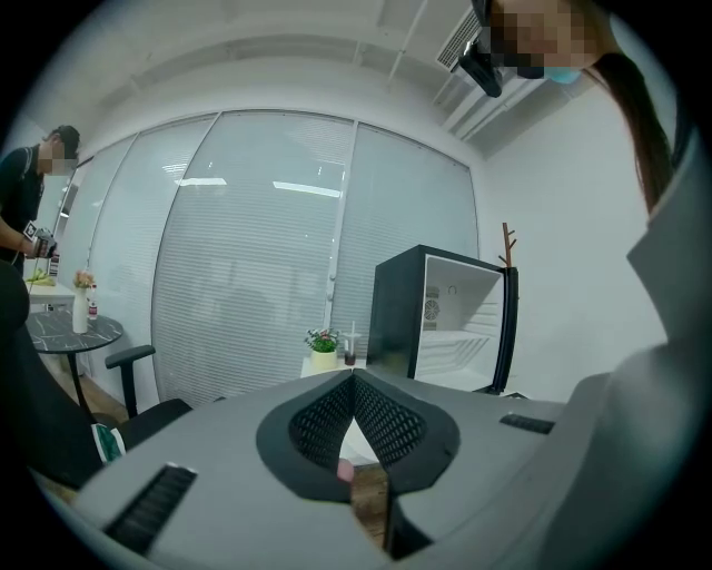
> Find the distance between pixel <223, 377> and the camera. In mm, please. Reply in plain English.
The range from the camera to pixel <223, 377> is 708 millimetres.
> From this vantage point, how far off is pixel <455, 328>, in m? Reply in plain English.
Along the camera's viewing axis, pixel <455, 328> is 0.676 metres out.
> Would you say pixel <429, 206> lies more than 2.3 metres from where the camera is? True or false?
False.
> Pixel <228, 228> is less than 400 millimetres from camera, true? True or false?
False.
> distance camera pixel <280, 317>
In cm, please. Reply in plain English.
The estimated depth of pixel <280, 317> from the camera is 80.4 centimetres.
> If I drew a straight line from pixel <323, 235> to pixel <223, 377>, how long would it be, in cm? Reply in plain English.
The segment joining pixel <323, 235> and pixel <223, 377> has a length of 96.7 centimetres.
